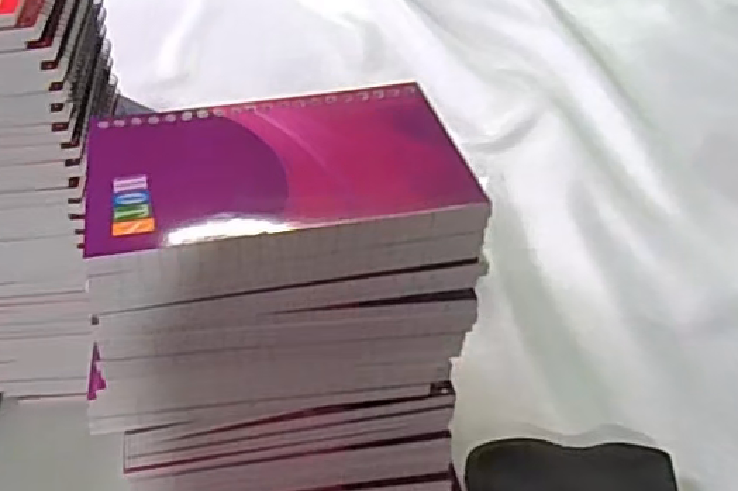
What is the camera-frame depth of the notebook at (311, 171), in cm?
27.7
